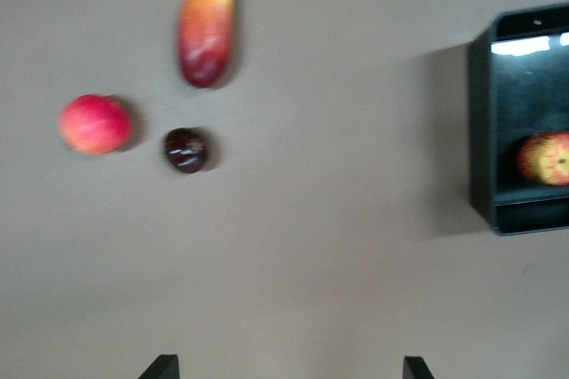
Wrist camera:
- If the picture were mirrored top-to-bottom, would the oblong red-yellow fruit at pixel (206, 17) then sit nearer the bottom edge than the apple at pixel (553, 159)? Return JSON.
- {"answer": "yes"}
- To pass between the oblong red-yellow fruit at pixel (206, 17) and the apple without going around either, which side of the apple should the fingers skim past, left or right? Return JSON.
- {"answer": "left"}
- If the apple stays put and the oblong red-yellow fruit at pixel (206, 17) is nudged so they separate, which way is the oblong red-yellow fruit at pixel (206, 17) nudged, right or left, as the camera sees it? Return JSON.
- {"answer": "left"}
